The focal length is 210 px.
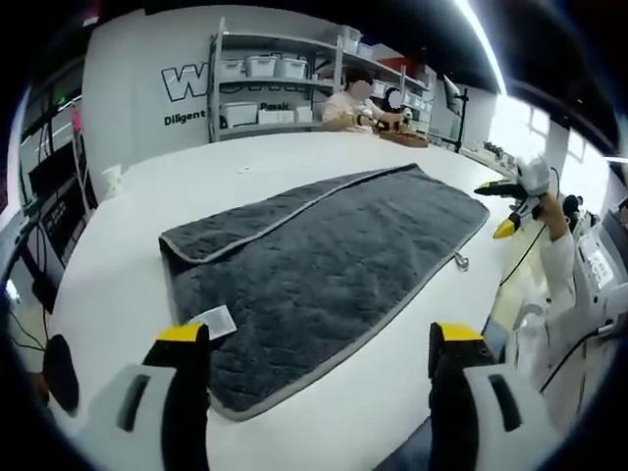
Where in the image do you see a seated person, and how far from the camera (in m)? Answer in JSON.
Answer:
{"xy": [353, 103], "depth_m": 1.404}

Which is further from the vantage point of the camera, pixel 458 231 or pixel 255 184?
pixel 255 184

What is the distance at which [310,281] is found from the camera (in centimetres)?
21.6

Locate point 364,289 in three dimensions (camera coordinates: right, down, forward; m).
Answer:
(0.050, 0.058, 0.211)

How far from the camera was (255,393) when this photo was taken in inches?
4.56

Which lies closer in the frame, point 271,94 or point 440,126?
point 271,94

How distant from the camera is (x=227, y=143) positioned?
874mm

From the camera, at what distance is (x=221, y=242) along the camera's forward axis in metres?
0.239

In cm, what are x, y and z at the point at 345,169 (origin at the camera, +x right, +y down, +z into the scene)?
(8.1, -18.6, 56.4)

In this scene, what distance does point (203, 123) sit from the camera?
2035 mm

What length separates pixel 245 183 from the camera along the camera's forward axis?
43.9 centimetres

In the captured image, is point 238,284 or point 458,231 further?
point 458,231

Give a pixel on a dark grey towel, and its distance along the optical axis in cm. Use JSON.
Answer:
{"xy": [324, 255], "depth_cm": 25.1}

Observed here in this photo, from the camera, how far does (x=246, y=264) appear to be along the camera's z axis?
0.740 feet

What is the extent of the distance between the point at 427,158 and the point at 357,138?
43.4 centimetres

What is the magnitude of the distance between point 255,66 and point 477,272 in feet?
7.792

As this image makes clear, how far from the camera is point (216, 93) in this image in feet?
4.867

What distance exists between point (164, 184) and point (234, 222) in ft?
1.176

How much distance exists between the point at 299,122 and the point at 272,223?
250.0 cm

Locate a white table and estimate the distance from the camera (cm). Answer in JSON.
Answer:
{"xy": [294, 157], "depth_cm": 64.2}

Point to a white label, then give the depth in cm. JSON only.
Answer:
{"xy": [213, 321], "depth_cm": 15.2}
